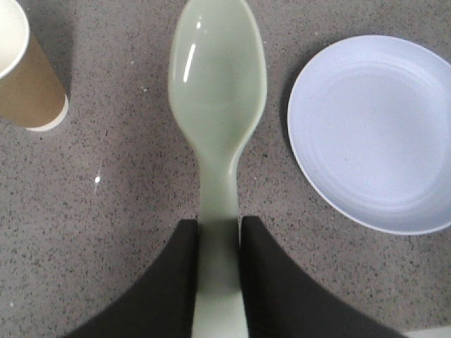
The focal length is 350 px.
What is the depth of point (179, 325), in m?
0.06
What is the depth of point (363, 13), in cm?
45.2
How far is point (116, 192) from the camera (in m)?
0.36
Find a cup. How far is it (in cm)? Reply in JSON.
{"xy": [33, 98], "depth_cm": 31.4}
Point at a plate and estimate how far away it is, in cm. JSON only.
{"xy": [370, 103], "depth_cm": 40.0}
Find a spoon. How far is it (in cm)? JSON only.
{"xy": [216, 65], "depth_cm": 14.6}
